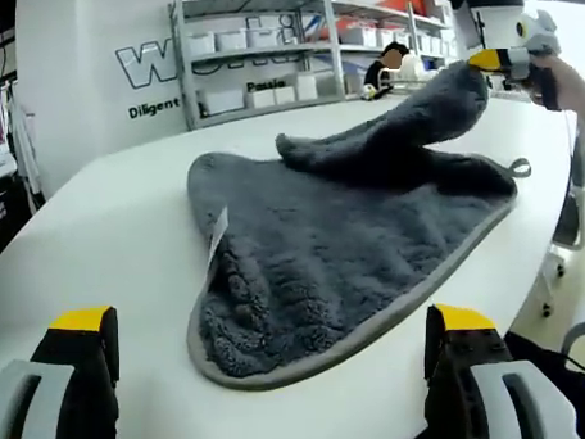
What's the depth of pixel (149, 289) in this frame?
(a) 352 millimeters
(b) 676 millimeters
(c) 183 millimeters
(c)

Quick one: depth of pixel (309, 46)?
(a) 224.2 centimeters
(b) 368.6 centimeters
(a)

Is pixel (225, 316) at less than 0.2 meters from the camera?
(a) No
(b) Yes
(b)

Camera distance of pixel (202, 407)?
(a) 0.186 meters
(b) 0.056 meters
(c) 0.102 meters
(c)

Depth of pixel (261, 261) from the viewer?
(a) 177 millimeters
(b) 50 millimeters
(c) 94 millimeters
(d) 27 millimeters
(a)

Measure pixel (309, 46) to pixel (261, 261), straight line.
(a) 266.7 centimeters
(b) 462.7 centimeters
(a)

